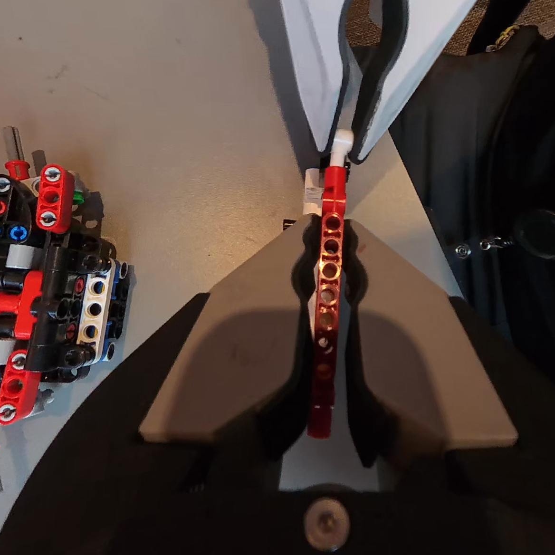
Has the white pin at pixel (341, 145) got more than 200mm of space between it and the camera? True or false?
False.

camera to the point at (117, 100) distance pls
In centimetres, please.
It's 17.8cm away.

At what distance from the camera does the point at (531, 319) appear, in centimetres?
It's about 21.8cm away.

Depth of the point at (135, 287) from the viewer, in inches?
About 6.7in from the camera.

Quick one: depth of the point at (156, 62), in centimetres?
The point at (156, 62) sits about 18.0cm away.

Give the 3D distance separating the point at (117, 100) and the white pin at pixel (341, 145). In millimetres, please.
It comes to 111mm.

